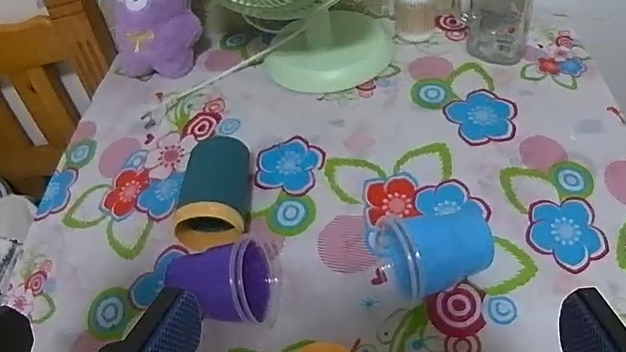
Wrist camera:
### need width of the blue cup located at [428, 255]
Close to 6 centimeters.

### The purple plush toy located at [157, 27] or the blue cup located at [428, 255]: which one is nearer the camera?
The blue cup is closer to the camera.

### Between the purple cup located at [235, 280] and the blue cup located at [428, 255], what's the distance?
About 15 centimeters apart.

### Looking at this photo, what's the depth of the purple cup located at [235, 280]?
Around 34 centimeters.

